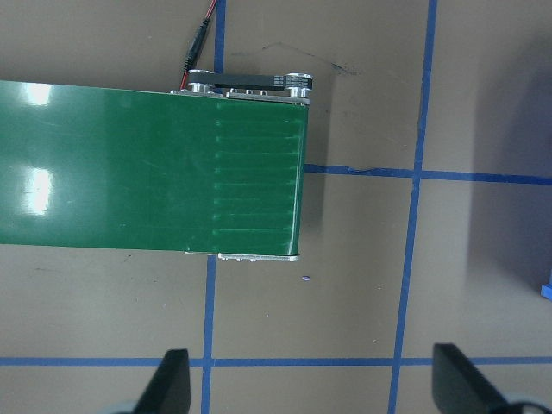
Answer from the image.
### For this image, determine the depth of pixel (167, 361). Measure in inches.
Roughly 5.2 inches from the viewpoint.

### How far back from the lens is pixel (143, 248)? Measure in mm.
Around 383 millimeters.

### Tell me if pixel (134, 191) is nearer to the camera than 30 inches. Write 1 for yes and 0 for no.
1

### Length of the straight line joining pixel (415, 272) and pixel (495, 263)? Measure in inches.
I'd say 4.2 inches.

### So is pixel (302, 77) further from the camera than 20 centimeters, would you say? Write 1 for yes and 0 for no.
1

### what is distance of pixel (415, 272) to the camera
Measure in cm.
About 49.5 centimeters.

